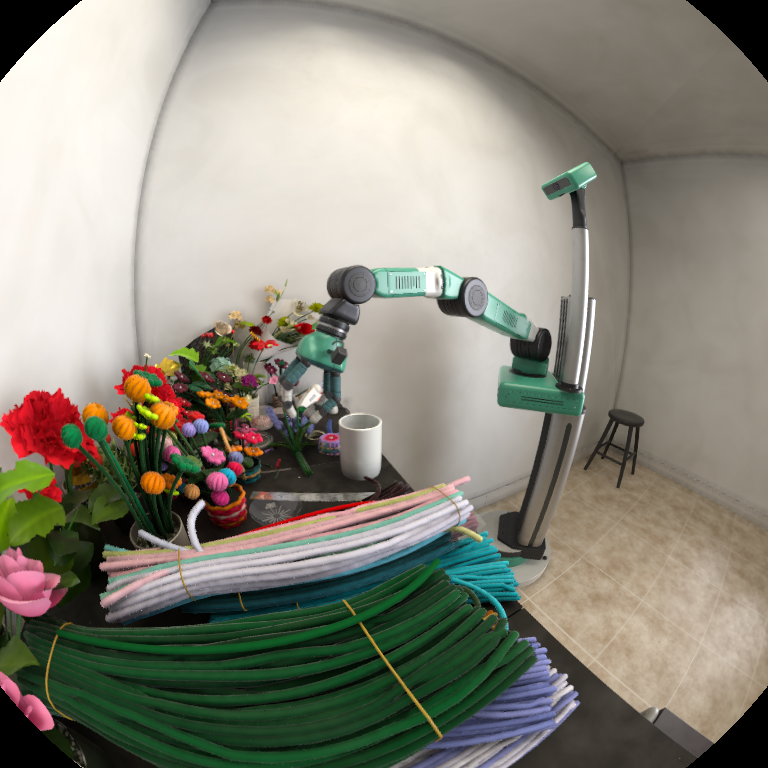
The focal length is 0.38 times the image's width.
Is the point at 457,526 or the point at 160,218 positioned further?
the point at 160,218

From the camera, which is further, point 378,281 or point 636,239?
point 636,239

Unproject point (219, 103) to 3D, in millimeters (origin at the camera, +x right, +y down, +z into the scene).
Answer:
(-543, -926, 541)

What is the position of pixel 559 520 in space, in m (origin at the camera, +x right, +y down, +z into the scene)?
(0.955, 0.743, 1.286)

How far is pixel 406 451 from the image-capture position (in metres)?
1.167

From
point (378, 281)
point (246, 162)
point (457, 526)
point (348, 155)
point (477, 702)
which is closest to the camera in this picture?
point (477, 702)

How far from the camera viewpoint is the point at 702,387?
119.3 centimetres

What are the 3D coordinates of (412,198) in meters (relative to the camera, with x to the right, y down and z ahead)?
(0.101, -0.660, 0.901)

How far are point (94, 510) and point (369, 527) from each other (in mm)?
296

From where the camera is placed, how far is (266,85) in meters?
0.574

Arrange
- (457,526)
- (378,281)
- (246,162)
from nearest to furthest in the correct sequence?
(457,526), (378,281), (246,162)

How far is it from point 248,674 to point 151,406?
258 mm

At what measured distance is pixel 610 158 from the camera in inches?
51.81

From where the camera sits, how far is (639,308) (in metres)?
1.638

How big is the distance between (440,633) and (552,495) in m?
0.974

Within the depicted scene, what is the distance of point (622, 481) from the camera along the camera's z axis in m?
1.526

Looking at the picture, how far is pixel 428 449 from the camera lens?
3.972 feet

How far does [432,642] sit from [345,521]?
0.492 feet

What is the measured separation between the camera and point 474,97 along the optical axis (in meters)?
0.849

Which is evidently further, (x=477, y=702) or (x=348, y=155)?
(x=348, y=155)

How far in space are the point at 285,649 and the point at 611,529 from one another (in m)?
1.759

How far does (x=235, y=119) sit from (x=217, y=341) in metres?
0.749

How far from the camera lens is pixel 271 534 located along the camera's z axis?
0.239 meters
